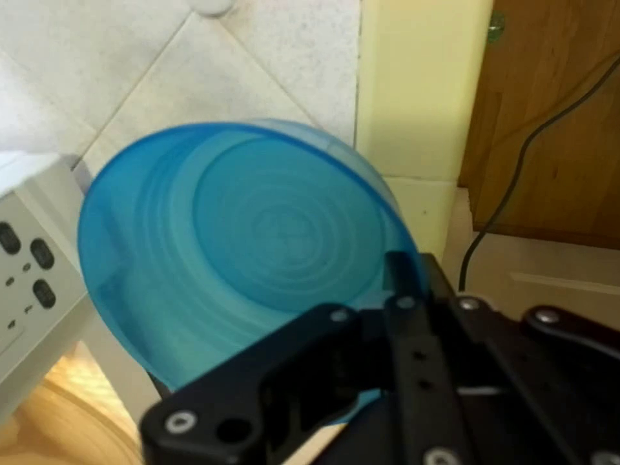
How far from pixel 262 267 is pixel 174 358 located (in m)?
0.05

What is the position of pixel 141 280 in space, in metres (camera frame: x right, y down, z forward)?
(-0.071, 0.020, 0.202)

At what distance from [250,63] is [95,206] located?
107 millimetres

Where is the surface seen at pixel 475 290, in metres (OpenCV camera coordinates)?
(0.380, 0.133, 1.083)

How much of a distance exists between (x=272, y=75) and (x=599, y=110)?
1.02 metres

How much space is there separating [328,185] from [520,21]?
3.142ft

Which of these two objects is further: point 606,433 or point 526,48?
point 526,48

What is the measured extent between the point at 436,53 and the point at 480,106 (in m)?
0.94

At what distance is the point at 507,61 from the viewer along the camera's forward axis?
999 millimetres

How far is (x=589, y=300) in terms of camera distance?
106.7 centimetres

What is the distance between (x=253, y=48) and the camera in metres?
0.23

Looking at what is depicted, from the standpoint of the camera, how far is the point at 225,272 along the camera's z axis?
21.8 cm

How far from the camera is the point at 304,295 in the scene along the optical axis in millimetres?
217

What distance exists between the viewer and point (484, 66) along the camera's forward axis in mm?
1016

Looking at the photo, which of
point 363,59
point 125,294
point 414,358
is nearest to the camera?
point 414,358

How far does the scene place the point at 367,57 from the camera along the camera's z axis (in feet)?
0.71

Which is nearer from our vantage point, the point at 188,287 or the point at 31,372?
the point at 188,287

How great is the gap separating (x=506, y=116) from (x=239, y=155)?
3.353 ft

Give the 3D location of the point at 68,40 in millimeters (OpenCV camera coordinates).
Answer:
(-128, -102, 255)

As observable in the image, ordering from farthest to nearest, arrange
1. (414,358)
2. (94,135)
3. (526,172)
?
(526,172) → (94,135) → (414,358)

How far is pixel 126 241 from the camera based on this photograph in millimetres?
194

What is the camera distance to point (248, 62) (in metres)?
0.24
